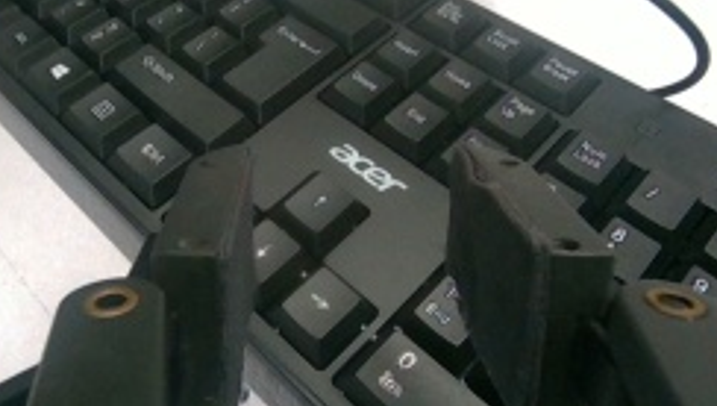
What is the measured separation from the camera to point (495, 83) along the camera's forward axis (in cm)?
18.7

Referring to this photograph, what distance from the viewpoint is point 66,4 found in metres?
0.200

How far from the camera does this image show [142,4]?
0.201m

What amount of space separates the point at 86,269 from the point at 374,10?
0.115 meters

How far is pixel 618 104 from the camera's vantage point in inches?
7.20

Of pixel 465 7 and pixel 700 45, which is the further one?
pixel 465 7

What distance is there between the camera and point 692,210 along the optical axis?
0.160 metres

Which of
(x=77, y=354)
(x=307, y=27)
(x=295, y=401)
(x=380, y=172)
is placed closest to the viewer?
(x=77, y=354)

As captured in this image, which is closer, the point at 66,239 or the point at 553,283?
the point at 553,283

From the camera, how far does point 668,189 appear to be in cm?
16.3

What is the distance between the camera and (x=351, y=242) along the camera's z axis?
0.156 metres

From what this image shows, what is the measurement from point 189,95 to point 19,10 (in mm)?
78

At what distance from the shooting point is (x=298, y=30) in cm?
19.3

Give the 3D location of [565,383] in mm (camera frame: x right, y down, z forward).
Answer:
(24, 21, 80)

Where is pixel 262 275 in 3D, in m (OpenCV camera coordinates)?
(-0.022, 0.016, 0.147)

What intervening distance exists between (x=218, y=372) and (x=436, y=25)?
0.147m

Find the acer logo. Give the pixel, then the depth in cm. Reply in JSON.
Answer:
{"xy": [365, 166], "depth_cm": 16.9}

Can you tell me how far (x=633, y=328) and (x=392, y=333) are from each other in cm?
7.5
